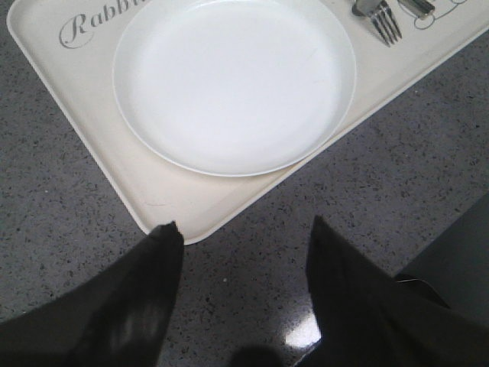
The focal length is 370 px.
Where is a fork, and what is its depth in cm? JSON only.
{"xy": [384, 22], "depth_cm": 32.4}
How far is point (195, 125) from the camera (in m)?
0.291
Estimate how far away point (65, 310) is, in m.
0.072
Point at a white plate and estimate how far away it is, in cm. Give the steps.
Position in the image: (233, 87)
Endpoints: (114, 87), (354, 87)
Apparent span = 354 - 114 = 240 px
Actual span: about 18.4 cm
Distance from the camera = focal length * actual span / apparent span = 370 * 18.4 / 240 = 28.4 cm
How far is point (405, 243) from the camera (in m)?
0.261
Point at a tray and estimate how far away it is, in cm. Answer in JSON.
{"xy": [66, 37], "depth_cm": 32.7}
